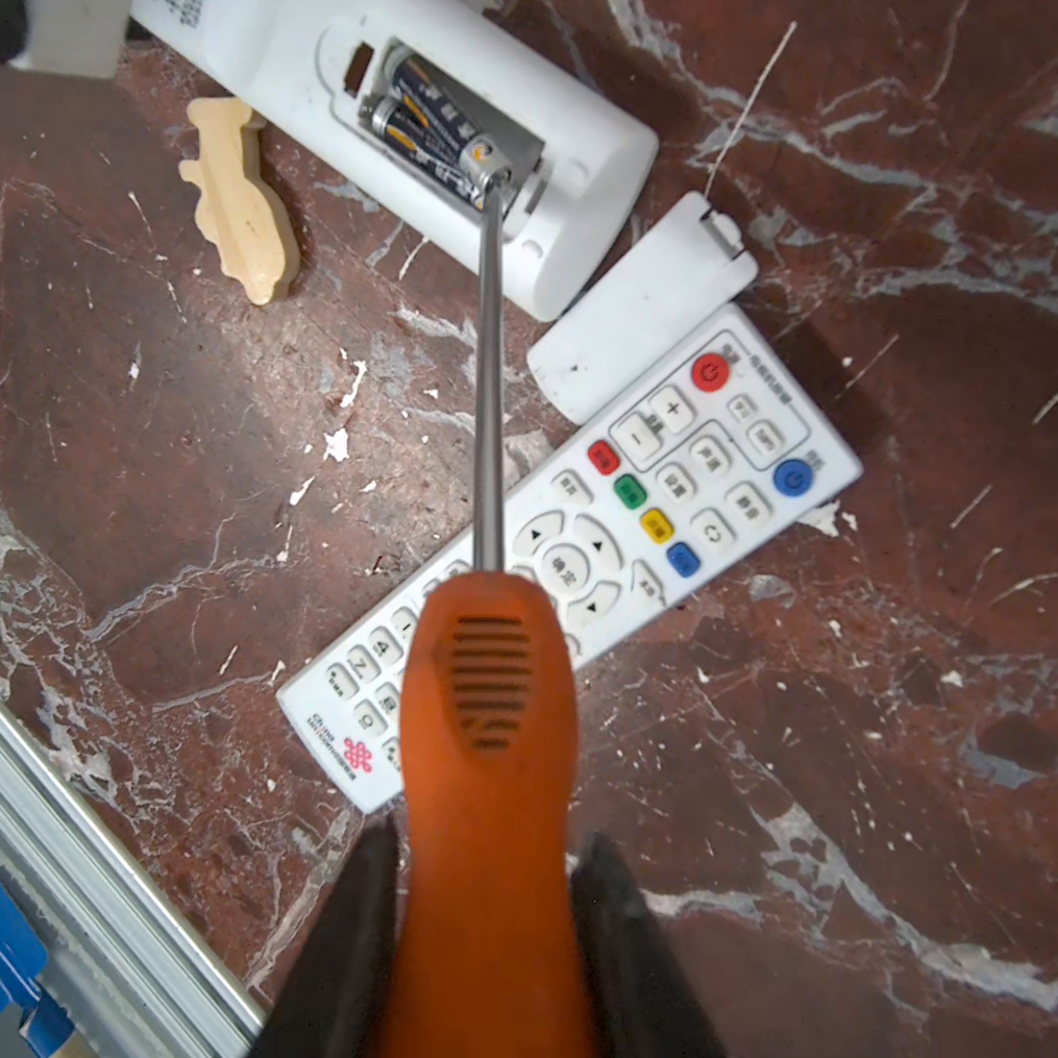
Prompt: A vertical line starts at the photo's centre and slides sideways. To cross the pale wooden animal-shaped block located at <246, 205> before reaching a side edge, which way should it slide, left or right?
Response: left

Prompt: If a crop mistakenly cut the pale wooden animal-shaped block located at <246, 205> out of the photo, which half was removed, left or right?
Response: left

